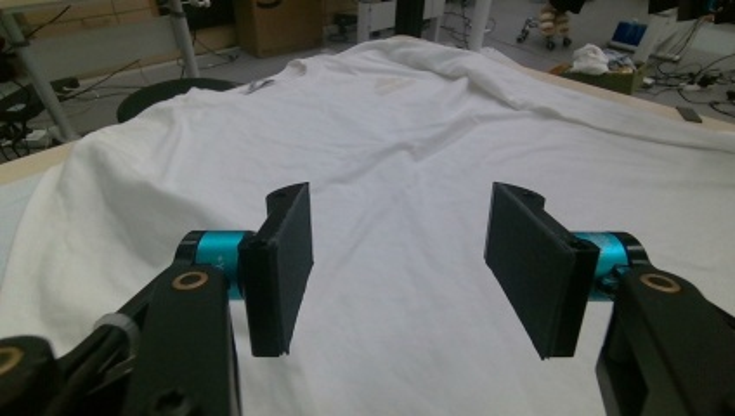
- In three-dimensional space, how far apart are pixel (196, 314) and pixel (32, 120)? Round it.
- About 231 cm apart.
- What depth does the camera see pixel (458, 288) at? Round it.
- The camera is 25 cm from pixel (458, 288).
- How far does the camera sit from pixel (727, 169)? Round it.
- About 38 cm.
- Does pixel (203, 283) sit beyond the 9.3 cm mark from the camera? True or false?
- false
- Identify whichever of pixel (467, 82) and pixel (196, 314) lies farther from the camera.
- Pixel (467, 82), it's more distant.
